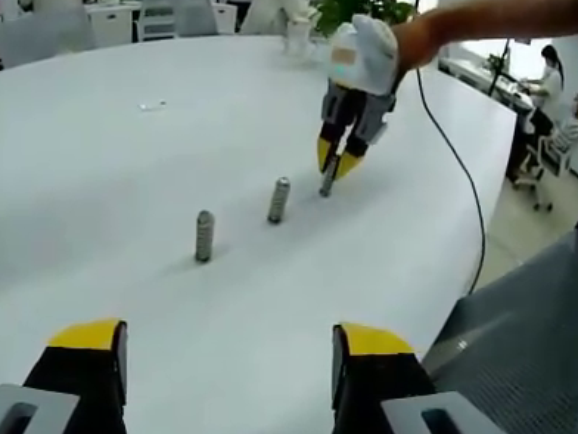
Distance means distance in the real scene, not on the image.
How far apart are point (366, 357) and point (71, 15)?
4.939 ft

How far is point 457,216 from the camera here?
455mm

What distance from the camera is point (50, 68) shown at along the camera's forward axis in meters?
0.632

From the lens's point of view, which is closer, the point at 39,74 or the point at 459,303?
the point at 459,303

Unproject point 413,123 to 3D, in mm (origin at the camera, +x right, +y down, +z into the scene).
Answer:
(331, -231, 740)

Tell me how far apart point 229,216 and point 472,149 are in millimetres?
682

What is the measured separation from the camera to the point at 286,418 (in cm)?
20.3

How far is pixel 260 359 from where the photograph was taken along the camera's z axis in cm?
23.6

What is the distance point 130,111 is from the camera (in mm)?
497

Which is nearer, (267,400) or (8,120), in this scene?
(267,400)

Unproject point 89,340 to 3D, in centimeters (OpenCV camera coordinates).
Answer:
(-6.3, 4.3, 8.1)

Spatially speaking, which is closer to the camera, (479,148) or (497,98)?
(479,148)

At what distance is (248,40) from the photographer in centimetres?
116.9

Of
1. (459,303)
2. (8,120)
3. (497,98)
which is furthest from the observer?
(497,98)

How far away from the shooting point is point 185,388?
202 mm

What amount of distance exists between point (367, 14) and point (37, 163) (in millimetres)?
868

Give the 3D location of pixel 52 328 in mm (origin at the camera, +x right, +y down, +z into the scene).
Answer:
(-193, 103, 196)

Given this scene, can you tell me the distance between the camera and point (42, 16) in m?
0.750

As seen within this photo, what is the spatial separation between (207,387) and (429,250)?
31.0cm

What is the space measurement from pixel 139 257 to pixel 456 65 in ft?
11.729

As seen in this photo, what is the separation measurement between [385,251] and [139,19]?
3041 millimetres

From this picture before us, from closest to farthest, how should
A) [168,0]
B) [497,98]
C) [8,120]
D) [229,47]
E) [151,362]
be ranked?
[151,362], [8,120], [229,47], [168,0], [497,98]

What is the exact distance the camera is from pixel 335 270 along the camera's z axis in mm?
324
